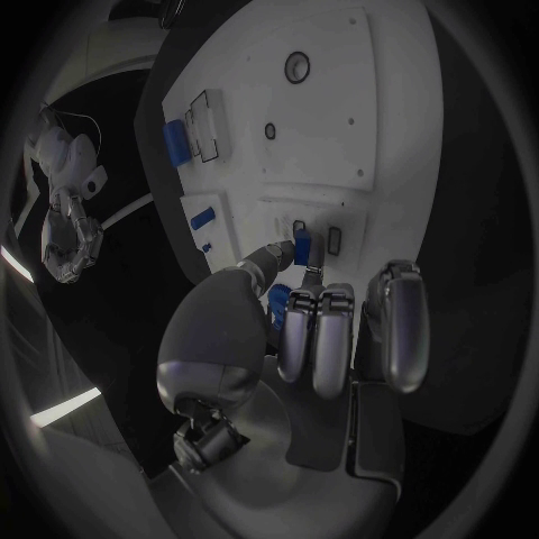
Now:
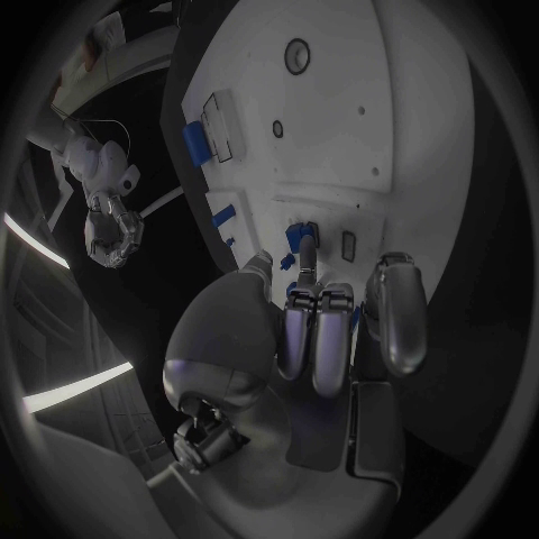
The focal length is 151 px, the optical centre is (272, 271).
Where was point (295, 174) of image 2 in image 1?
[285, 175]
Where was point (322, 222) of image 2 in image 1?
[309, 220]
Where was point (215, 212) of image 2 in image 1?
[190, 217]
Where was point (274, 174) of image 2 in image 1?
[262, 175]
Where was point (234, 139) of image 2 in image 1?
[221, 139]
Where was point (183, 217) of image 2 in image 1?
[150, 227]
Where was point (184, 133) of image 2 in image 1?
[165, 130]
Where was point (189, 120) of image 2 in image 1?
[169, 119]
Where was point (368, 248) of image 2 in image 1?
[353, 241]
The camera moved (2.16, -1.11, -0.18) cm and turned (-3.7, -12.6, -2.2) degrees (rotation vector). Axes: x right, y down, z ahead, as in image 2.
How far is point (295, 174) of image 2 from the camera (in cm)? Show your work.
In image 1: (285, 175)
Lens distortion: too large to triangulate
Depth ≈ 11.9 cm
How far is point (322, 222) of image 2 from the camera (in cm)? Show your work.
In image 1: (309, 220)
Lens distortion: too large to triangulate
Depth ≈ 12.4 cm
